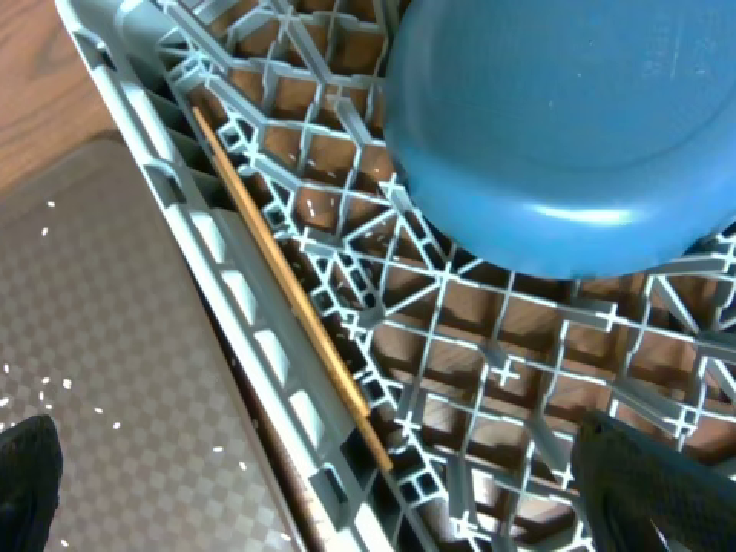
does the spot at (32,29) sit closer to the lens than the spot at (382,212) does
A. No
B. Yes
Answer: A. No
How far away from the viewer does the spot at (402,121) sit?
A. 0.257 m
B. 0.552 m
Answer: A. 0.257 m
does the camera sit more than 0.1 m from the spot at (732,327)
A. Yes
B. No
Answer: A. Yes
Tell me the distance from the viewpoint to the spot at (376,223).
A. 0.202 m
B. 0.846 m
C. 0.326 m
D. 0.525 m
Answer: C. 0.326 m
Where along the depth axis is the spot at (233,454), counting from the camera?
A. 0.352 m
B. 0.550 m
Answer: A. 0.352 m
